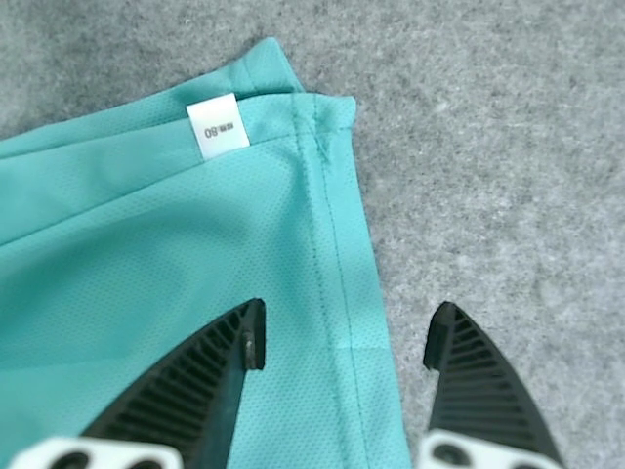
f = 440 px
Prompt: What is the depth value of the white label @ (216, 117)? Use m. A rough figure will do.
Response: ~0.15 m

